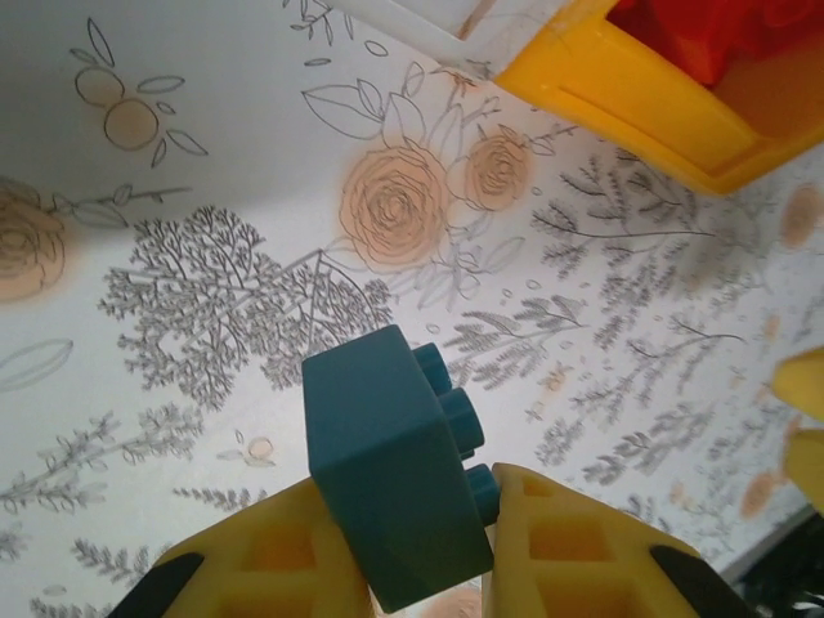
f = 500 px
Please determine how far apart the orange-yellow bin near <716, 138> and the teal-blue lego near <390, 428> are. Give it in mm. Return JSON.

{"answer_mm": 166}

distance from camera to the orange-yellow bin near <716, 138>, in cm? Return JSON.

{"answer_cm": 17.0}

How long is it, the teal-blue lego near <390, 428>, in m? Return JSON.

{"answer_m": 0.042}

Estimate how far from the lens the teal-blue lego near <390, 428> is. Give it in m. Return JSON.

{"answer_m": 0.067}

